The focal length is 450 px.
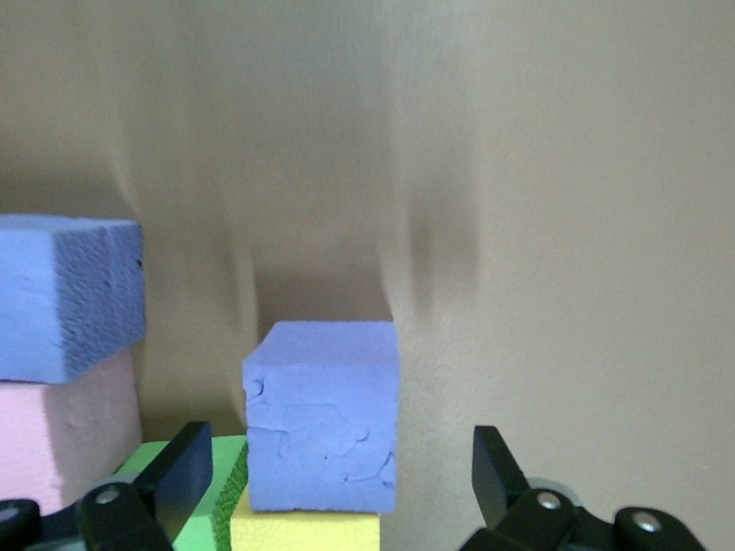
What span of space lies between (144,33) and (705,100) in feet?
0.835

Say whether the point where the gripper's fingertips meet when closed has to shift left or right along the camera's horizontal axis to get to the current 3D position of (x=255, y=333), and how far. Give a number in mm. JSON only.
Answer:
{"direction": "left", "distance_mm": 48}

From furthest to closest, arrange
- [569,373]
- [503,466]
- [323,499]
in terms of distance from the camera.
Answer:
[569,373] → [323,499] → [503,466]

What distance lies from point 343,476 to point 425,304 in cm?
9.0

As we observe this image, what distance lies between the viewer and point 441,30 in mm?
196

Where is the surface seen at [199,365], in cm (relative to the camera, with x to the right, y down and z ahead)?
(-8.8, 4.4, 22.7)

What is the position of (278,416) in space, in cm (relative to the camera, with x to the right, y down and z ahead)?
(-3.3, 4.9, 16.0)

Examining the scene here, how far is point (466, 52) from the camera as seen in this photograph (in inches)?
7.76

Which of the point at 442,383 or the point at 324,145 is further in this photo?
the point at 442,383

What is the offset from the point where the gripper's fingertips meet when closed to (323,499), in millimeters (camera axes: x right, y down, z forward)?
(-8, 20, 1)

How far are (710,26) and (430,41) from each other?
12.2 centimetres

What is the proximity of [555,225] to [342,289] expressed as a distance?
0.349 ft

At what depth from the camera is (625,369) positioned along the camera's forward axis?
225 mm

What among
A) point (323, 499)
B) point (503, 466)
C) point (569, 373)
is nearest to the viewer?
point (503, 466)

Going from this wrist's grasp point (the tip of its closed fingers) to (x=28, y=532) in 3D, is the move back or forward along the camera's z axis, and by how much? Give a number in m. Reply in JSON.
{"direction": "back", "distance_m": 0.069}

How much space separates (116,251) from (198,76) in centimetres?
8.7

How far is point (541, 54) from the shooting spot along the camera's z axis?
0.197m

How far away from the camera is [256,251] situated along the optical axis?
0.215m

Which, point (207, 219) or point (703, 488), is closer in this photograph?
point (207, 219)

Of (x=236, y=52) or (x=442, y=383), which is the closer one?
(x=236, y=52)

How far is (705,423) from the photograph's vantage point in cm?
23.0

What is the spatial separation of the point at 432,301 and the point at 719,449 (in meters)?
0.174

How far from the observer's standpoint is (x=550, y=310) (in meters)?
0.220

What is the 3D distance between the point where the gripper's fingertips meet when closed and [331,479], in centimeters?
1.2

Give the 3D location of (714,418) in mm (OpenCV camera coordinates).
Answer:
(179, 72, 230)

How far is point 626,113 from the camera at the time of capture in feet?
0.660

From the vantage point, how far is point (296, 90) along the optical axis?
20.1 cm
